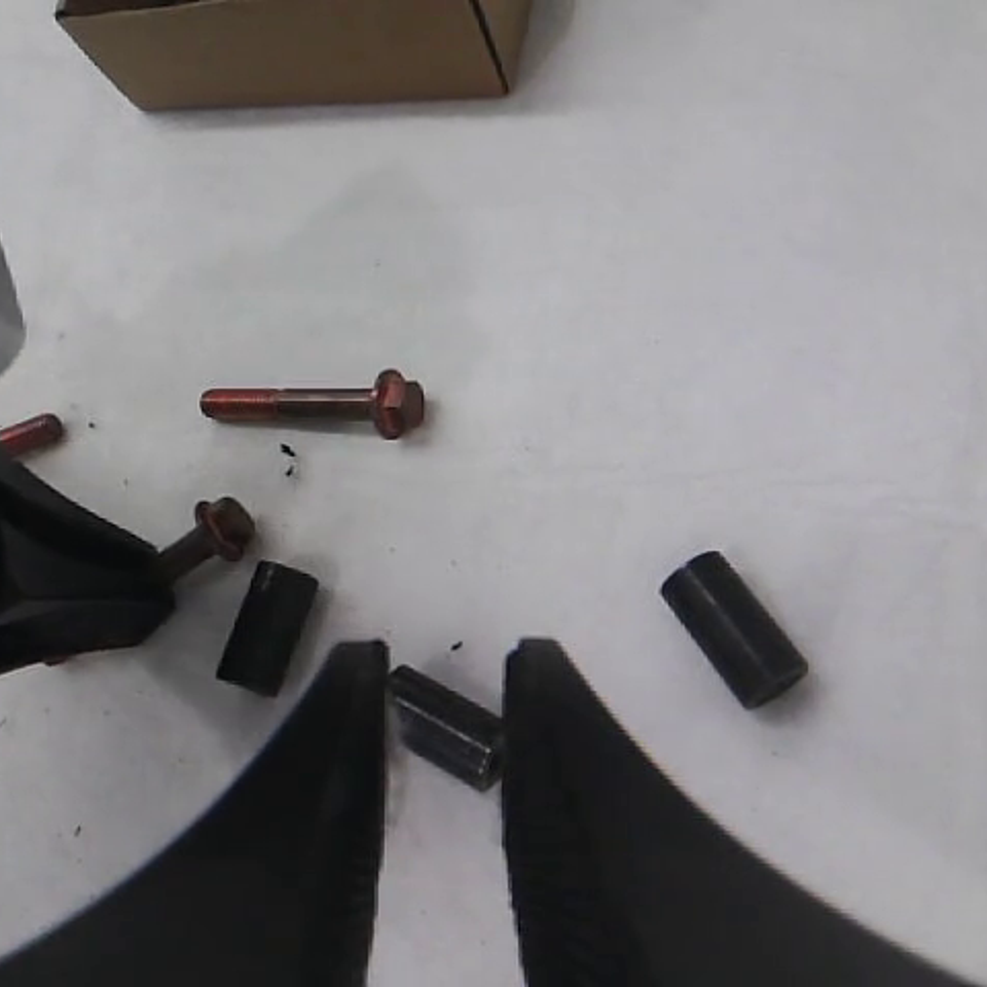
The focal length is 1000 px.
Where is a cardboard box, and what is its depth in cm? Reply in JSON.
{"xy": [208, 52], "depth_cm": 33.7}
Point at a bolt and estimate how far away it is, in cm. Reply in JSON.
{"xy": [395, 401], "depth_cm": 28.1}
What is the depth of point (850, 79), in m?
0.288
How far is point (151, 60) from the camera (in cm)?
34.7
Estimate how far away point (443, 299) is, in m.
0.304
